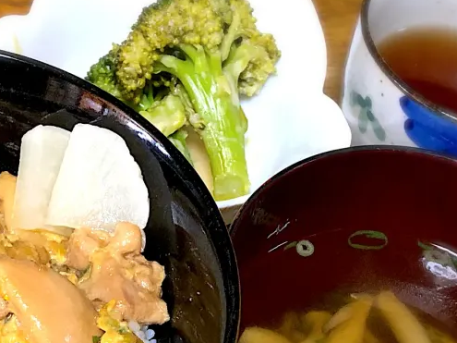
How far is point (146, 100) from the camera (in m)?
0.27
